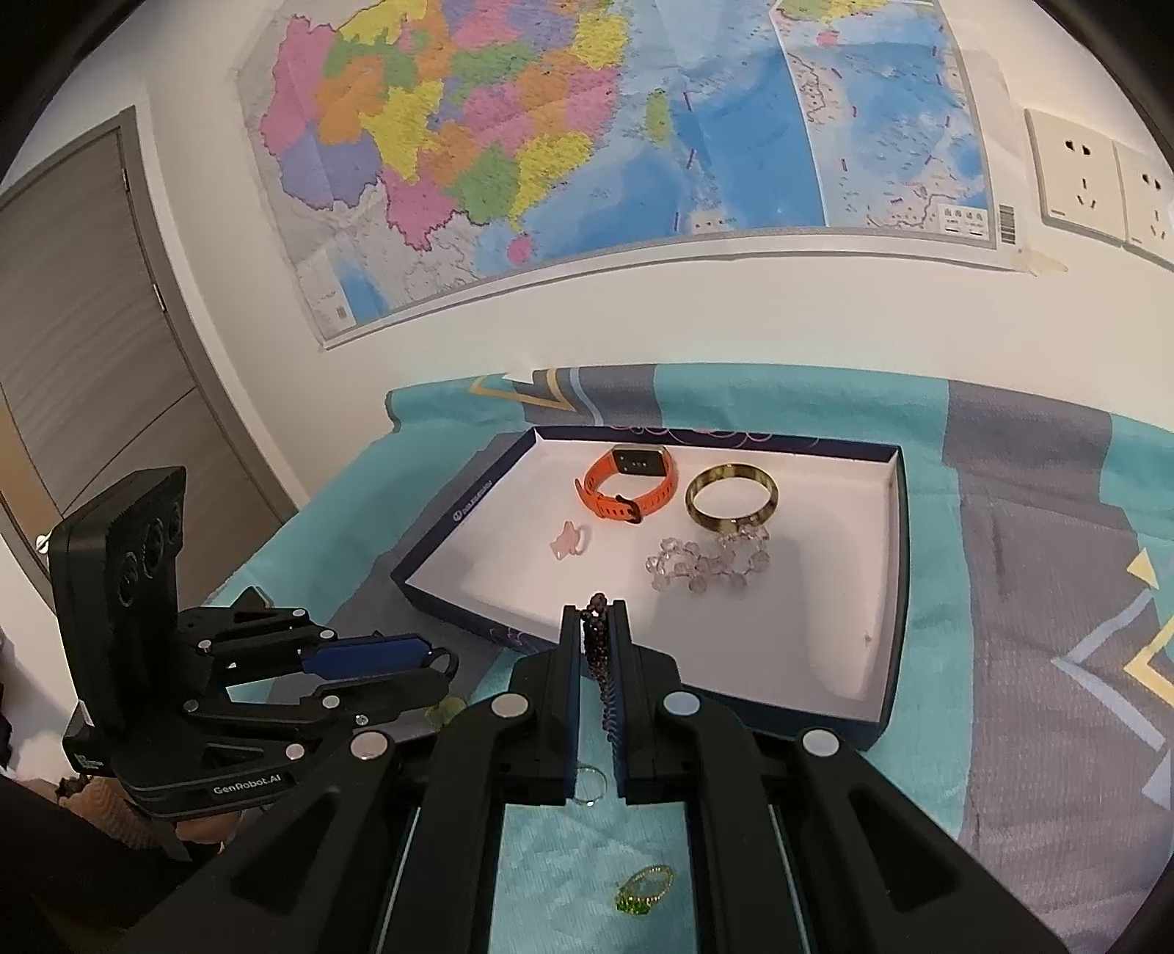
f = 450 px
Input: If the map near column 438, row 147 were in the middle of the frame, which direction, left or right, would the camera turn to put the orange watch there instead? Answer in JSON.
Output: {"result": "right"}
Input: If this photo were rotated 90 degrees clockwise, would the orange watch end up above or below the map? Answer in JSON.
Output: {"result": "below"}
